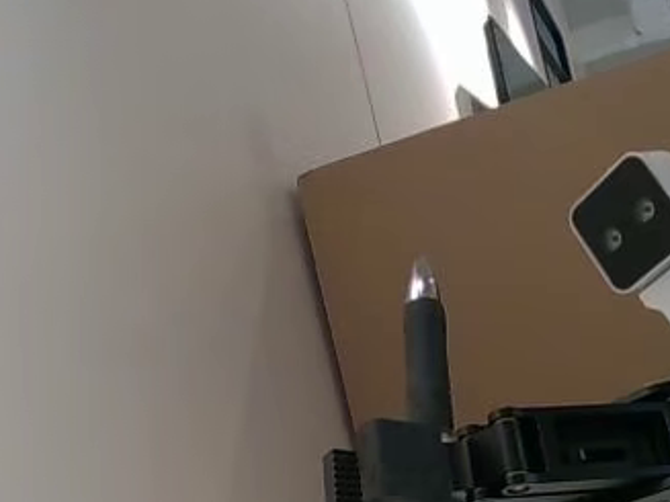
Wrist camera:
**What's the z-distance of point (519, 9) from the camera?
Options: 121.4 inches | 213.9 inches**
121.4 inches

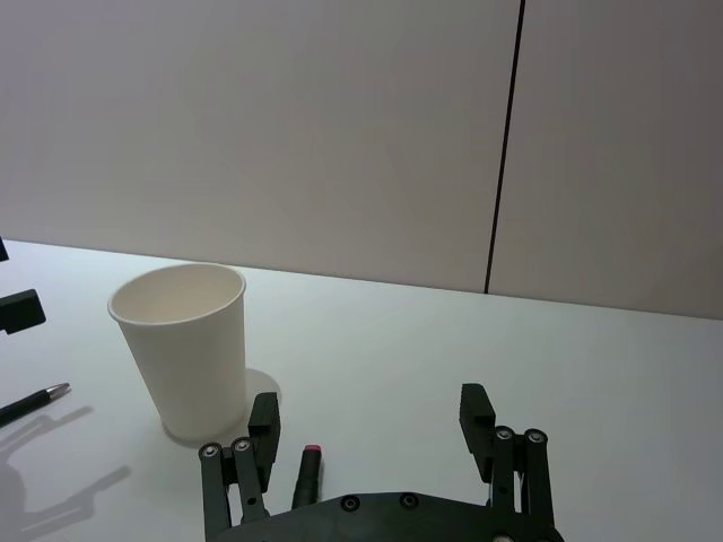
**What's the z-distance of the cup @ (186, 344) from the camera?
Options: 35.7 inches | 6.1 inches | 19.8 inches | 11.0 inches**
11.0 inches

